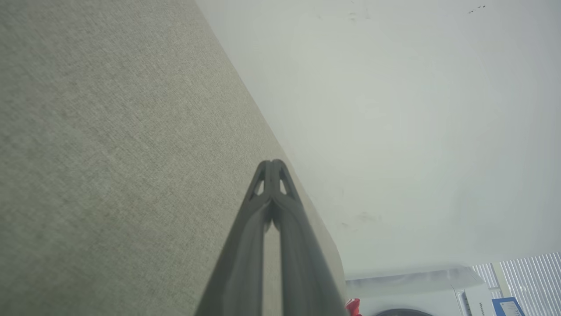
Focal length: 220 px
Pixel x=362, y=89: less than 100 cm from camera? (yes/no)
yes

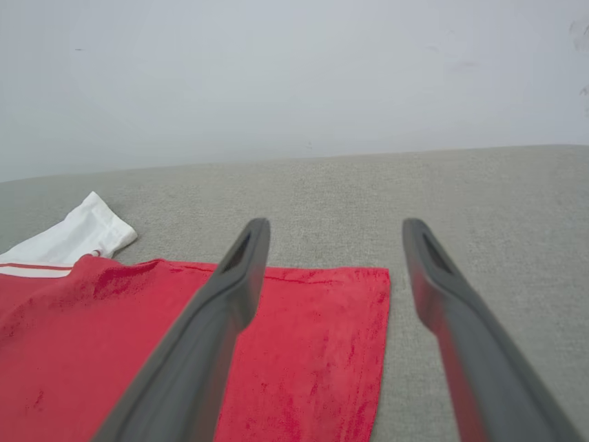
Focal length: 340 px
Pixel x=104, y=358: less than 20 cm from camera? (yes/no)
no

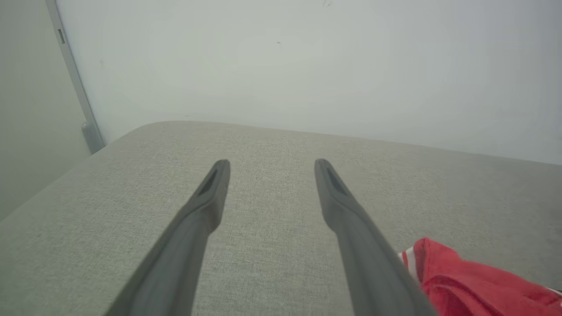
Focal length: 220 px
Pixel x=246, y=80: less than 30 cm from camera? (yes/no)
no

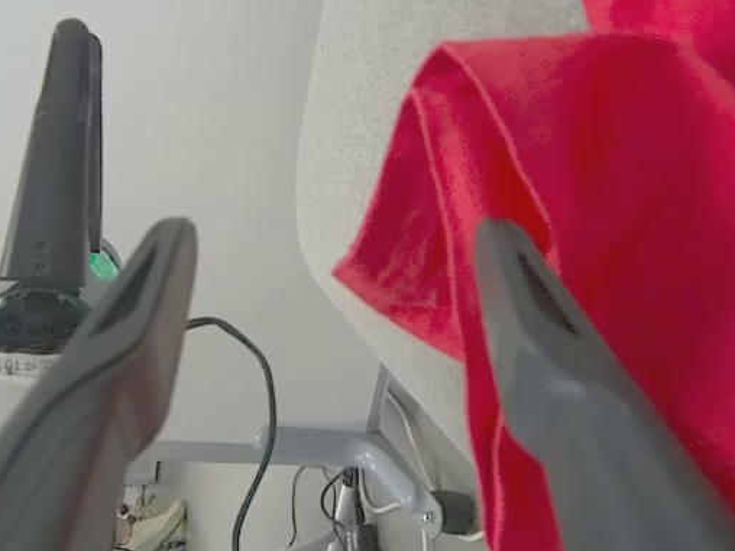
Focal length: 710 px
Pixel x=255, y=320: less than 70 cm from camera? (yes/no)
no

